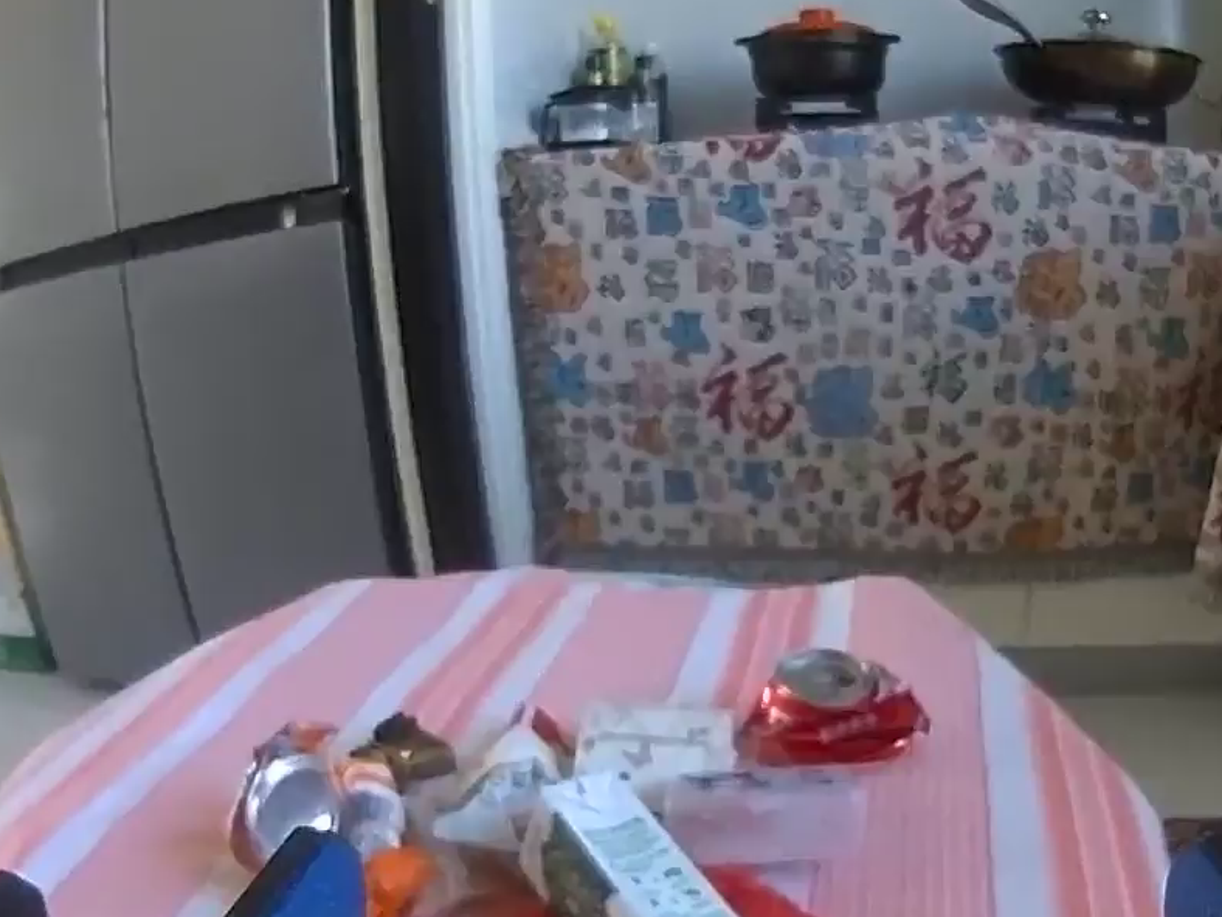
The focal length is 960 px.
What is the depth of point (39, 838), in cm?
41.2
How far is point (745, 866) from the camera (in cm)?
42.5
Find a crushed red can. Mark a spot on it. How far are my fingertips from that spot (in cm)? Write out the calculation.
Where the fingertips would meet: pixel (762, 828), depth ≈ 12.9 cm
Crushed red can: pixel (831, 705), depth ≈ 48.1 cm
Forward = object depth - fingertip depth = 48.1 - 12.9 = 35.2 cm
Right of the fingertips ≈ 3.8 cm
Down from the fingertips ≈ 3.5 cm
Total distance = √(forward² + right² + down²) = √(35.2² + 3.8² + 3.5²) = 35.6 cm
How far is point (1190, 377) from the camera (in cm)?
113.2
